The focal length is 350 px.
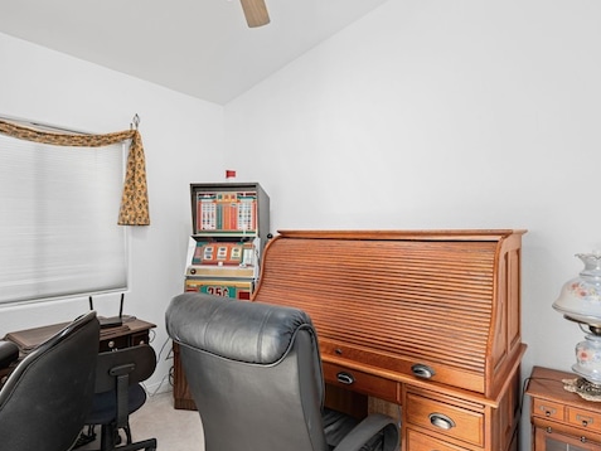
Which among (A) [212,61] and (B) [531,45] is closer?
(B) [531,45]

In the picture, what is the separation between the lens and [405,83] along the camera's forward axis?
2.60 metres

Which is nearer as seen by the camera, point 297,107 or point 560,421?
point 560,421

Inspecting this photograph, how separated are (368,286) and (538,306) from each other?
3.57ft

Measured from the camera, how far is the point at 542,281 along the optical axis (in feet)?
6.85

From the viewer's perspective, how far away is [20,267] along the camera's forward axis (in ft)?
7.98

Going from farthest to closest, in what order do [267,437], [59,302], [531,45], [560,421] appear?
1. [59,302]
2. [531,45]
3. [560,421]
4. [267,437]

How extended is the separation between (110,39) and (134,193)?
3.82 ft

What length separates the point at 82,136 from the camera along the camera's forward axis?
2681 millimetres

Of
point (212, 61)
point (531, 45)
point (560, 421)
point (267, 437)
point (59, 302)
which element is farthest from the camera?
point (212, 61)

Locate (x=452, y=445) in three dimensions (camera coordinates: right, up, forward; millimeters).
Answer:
(640, -927, 1462)

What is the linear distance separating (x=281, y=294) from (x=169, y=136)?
6.75ft

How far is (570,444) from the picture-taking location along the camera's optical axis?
1698 mm

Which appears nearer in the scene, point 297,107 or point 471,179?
point 471,179

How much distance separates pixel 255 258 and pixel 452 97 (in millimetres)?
1896

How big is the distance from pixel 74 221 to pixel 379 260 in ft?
7.92

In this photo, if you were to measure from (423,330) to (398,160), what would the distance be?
141 centimetres

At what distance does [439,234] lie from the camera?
5.74 ft

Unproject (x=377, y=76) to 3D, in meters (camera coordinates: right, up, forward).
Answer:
(0.59, 1.16, 2.73)

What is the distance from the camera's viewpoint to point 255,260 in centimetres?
291

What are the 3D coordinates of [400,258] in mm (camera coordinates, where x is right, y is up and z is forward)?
(516, -175, 1821)

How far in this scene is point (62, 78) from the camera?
103 inches

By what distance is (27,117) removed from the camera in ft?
7.96
